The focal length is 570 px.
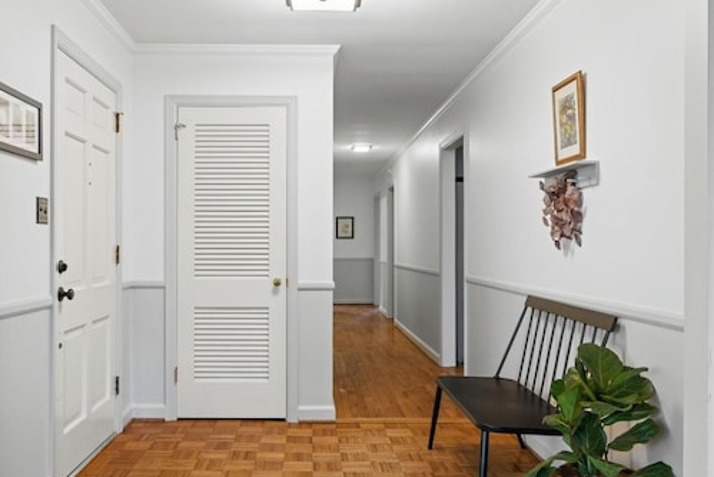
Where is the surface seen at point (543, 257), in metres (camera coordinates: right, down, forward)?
(0.97, 0.10, 3.06)

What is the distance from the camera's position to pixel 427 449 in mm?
3168

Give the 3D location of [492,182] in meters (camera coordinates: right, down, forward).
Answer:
(0.90, -0.37, 3.90)

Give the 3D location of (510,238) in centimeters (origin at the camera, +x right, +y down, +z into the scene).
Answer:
(93, 0, 357)

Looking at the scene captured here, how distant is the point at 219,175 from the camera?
3611 millimetres

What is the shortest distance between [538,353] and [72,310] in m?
2.35

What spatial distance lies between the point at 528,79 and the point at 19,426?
299 cm

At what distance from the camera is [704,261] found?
1.54 meters

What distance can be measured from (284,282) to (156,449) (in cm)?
121

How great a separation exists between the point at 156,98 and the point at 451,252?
298 centimetres

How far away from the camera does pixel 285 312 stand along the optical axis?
362 cm

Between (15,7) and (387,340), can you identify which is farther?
(387,340)

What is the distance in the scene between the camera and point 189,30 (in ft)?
10.9

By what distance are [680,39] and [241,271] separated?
8.49 ft

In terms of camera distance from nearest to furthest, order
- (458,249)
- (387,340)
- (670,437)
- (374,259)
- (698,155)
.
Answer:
(698,155), (670,437), (458,249), (387,340), (374,259)

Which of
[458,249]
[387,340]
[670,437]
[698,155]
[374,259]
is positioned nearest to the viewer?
[698,155]

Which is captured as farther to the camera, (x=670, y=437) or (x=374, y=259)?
(x=374, y=259)

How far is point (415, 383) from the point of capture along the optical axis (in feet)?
15.7

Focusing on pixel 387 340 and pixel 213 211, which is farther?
pixel 387 340

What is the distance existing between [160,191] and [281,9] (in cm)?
136

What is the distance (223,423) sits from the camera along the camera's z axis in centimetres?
353

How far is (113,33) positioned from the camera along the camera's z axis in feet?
10.5

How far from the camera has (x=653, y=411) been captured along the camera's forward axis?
2.00 metres
